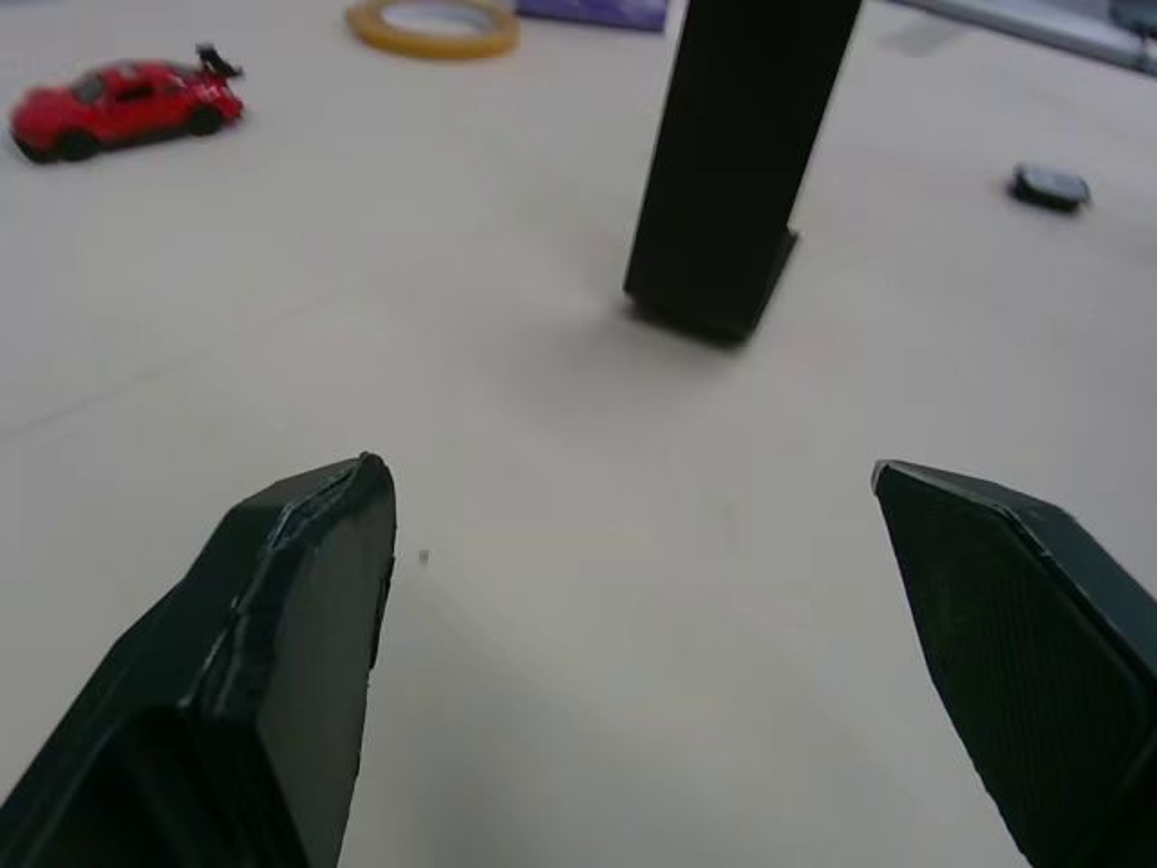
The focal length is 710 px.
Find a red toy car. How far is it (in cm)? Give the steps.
Pixel: (131, 100)
Edge pixels: (118, 64), (134, 140)
Size in pixels = √((134 - 118)² + (140 - 64)²) = 78 px
Actual size ≈ 3.8 cm
Depth = focal length × actual size / size in pixels = 710 × 3.8 / 78 = 34.6 cm
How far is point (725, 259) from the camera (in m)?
0.26
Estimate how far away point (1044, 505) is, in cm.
7.2
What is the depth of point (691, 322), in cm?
28.7
